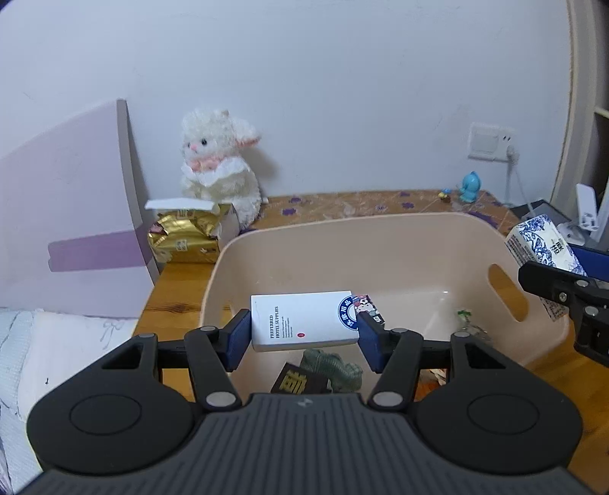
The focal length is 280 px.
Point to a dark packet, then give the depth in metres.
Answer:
(299, 381), 0.213 metres

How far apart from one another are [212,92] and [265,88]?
0.360 feet

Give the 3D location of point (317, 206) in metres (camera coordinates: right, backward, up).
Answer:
(0.023, -0.590, 0.089)

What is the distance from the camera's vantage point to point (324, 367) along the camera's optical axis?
0.23 m

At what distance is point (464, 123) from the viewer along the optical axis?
0.55m

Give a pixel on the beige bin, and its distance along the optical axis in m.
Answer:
(400,229), 0.307 m

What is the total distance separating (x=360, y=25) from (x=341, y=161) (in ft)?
1.00

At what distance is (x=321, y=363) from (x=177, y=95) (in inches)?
22.19

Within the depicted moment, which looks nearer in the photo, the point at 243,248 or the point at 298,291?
the point at 243,248

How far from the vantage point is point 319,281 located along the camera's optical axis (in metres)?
0.33

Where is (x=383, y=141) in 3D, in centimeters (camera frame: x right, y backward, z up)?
(16.7, -57.4, 23.4)

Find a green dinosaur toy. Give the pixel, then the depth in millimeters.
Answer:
(335, 369), 227 millimeters

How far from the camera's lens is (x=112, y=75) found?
0.43 metres

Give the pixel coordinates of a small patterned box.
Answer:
(367, 305)

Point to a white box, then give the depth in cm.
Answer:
(303, 322), 14.4 cm

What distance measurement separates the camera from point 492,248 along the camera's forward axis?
0.27 meters

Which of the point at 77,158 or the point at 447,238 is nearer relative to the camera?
the point at 447,238

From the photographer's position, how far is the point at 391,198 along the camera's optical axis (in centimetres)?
60.7

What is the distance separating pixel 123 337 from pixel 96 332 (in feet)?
0.37

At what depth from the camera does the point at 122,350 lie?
7.7cm

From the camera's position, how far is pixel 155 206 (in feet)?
1.35

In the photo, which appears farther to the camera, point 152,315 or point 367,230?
point 152,315
